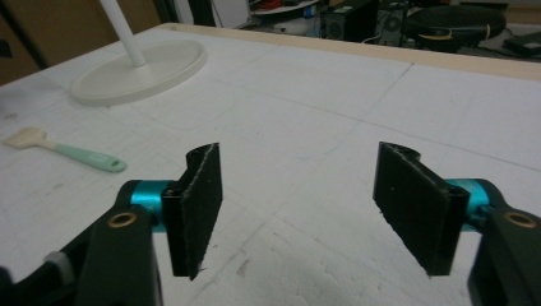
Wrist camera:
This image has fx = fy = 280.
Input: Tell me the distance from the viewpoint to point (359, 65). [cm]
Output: Close to 33.3 cm.
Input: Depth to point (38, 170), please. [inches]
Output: About 10.8 in.
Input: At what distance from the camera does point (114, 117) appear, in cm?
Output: I'd estimate 33.6 cm.
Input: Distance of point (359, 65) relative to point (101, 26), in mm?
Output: They're about 1589 mm apart.
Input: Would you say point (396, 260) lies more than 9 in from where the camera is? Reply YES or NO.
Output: NO
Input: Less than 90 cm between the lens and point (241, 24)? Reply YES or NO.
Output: NO
